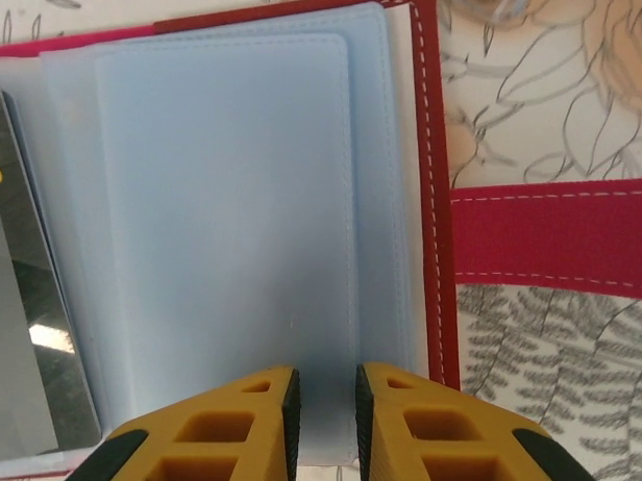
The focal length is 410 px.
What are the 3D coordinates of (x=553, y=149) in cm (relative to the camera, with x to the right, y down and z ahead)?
(5.1, -2.0, 8.8)

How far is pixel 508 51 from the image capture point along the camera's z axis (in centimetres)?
8.5

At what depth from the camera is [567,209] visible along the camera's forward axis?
8.8cm

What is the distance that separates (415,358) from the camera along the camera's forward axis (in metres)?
0.096

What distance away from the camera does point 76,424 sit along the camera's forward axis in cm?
10.1

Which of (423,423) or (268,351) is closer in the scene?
(423,423)

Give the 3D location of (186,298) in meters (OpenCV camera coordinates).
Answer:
(-0.032, 0.014, 0.097)

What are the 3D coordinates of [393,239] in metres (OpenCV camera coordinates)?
(0.016, 0.000, 0.092)

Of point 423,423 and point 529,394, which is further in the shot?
point 529,394

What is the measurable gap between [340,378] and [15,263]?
80 millimetres

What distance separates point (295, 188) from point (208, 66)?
32mm

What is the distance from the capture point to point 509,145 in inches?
3.47

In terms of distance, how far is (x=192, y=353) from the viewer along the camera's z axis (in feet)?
0.327

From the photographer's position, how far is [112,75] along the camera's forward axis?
90 mm

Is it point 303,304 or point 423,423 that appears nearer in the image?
point 423,423

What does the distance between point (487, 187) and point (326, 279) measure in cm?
4.1

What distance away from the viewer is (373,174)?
3.52 inches

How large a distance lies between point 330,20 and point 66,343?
0.096m

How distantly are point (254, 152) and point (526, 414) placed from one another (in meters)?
0.090

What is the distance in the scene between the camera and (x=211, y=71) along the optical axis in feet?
0.289

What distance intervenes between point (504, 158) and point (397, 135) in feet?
0.080
